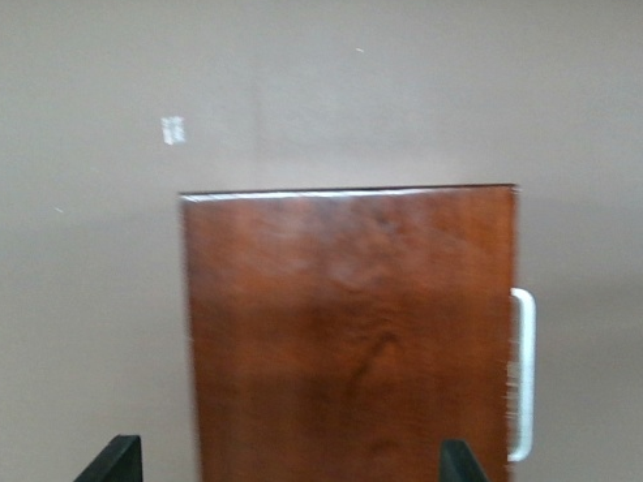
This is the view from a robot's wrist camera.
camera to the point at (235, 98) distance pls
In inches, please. 22.8
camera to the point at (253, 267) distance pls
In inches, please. 15.2
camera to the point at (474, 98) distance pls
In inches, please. 23.0
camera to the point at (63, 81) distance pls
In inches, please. 22.7
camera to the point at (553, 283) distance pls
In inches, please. 23.7
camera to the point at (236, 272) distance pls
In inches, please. 15.2
